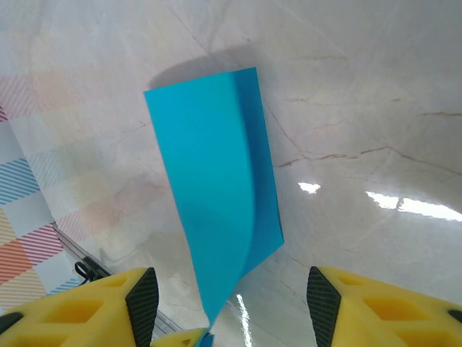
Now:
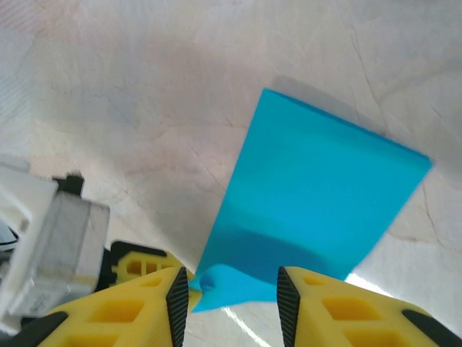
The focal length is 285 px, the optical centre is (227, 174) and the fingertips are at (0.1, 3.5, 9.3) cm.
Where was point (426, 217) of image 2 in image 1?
[287, 139]
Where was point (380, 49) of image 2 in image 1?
[187, 5]
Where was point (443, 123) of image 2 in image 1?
[253, 44]
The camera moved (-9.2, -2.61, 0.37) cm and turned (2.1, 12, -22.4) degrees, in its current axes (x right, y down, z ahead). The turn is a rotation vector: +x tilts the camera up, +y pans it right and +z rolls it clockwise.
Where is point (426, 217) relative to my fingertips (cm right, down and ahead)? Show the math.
In image 1: (287, 139)
Lens distortion: small
Without the rotation = (287, 139) rotated by (-2.1, -12, 22.4) degrees = (234, 163)
Shift in x = 234 − 426 = -192 px
Pixels from centre = 234 − 227 = 7 px
Depth = (focal length × move right − pixels from centre × move ahead) ÷ shift = (285 × (-9.2) − 7 × 0.37) ÷ (-192) = (-2622 − 2.59) ÷ (-192) = -2624.59 ÷ (-192) = 13.7 cm
Right of the camera = (x − centre x) × depth ÷ focal length = (426 − 227) × 13.7 ÷ 285 = 9.6 cm
Down from the camera = (y − centre y) × depth ÷ focal length = (217 − 174) × 13.7 ÷ 285 = 2.1 cm
From the fingertips = (right, down, depth) − fingertips = (9.6, 2.1, 13.7) − (0.1, 3.5, 9.3) = (9.5, -1.4, 4.4) cm
Between the fingers? no
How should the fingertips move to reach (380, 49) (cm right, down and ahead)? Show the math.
In image 1: (187, 5)
Lens distortion: small
Without the rotation = (187, 5) rotated by (-2.1, -12, 22.4) degrees = (194, 0)
Shift in x = 194 − 380 = -186 px
Pixels from centre = 194 − 227 = -33 px
Depth = (focal length × move right − pixels from centre × move ahead) ÷ shift = (285 × (-9.2) − (-33) × 0.37) ÷ (-186) = (-2622 − (-12.21)) ÷ (-186) = -2609.79 ÷ (-186) = 14.0 cm
Right of the camera = (x − centre x) × depth ÷ focal length = (380 − 227) × 14.0 ÷ 285 = 7.5 cm
Down from the camera = (y − centre y) × depth ÷ focal length = (49 − 174) × 14.0 ÷ 285 = -6.1 cm
From the fingertips = (right, down, depth) − fingertips = (7.5, -6.1, 14.0) − (0.1, 3.5, 9.3) = (7.4, -9.6, 4.7) cm
Between the fingers? no
